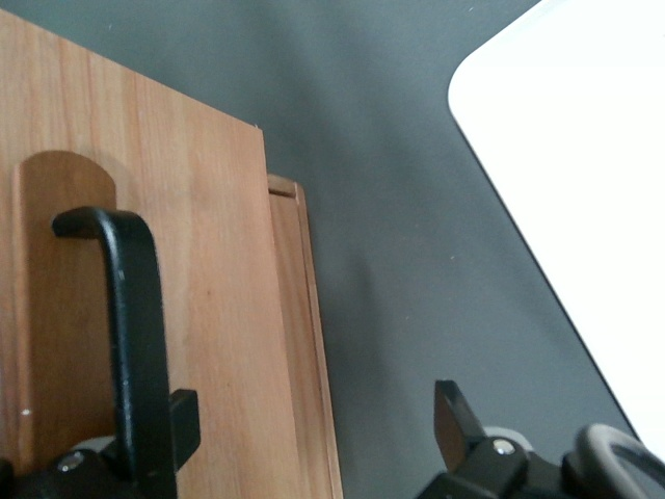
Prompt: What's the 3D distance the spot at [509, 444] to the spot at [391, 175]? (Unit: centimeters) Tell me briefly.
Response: 28.5 cm

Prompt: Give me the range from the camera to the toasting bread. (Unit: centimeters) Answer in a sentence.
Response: The camera can't see the toasting bread from here.

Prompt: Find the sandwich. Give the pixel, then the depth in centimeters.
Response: No sandwich in view, so I can't say.

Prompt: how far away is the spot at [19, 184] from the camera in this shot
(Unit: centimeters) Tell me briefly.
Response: 12.6 cm.

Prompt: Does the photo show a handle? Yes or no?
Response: Yes

